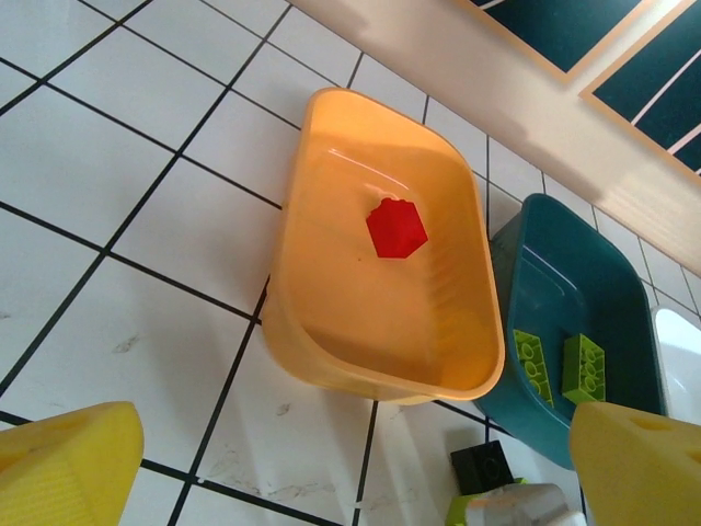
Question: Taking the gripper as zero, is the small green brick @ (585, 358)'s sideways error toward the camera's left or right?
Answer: right

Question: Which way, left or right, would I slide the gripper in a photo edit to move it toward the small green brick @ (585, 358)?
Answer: right

